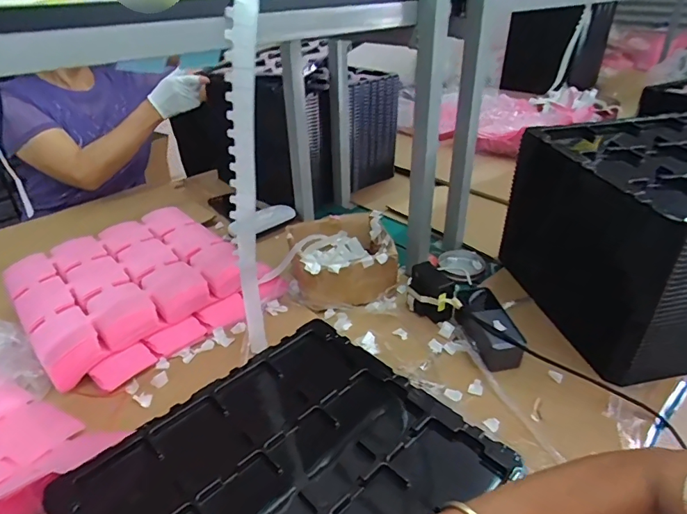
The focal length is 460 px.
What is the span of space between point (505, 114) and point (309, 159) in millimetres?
855

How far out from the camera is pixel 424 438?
1.686ft

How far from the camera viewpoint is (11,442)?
547 mm

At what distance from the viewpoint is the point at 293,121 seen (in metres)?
0.979

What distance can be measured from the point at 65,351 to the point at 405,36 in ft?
2.107

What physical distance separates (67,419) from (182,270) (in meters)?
0.257

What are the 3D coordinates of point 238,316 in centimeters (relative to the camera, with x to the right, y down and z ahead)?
(-16.9, 9.6, 74.9)

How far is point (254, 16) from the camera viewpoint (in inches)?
18.31

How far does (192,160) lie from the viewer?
6.020ft

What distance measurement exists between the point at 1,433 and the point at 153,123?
0.812 metres

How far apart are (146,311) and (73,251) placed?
0.257 m

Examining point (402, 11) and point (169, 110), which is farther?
point (169, 110)

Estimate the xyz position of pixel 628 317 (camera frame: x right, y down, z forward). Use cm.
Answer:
(43.3, 9.1, 70.7)

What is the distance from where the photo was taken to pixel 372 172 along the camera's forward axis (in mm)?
1272

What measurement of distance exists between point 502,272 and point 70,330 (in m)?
0.719

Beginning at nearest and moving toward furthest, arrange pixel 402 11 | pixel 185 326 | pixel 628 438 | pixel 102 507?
pixel 102 507
pixel 628 438
pixel 402 11
pixel 185 326

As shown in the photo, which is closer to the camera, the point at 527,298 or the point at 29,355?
the point at 29,355

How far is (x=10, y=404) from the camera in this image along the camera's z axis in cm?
60.1

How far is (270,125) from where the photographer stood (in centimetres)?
112.4

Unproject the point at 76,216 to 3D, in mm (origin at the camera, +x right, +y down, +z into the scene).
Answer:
(-605, -92, 1051)

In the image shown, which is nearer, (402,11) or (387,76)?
(402,11)

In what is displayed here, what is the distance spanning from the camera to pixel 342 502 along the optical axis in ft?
1.494

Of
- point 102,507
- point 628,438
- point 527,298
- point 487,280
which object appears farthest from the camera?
point 487,280
